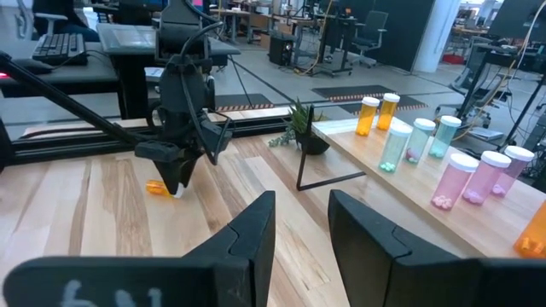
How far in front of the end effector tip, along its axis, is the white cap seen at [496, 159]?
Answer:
Approximately 0.183 m
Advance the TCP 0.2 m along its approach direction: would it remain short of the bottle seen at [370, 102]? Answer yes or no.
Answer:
Yes
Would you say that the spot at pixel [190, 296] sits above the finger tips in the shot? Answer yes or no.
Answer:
No
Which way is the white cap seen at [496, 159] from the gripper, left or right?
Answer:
Right
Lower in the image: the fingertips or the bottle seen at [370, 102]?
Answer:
The fingertips
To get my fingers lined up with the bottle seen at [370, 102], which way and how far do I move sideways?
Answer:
Right: 0.142 m
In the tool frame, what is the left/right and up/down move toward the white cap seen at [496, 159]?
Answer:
Right: 0.230 m, then down: 0.054 m
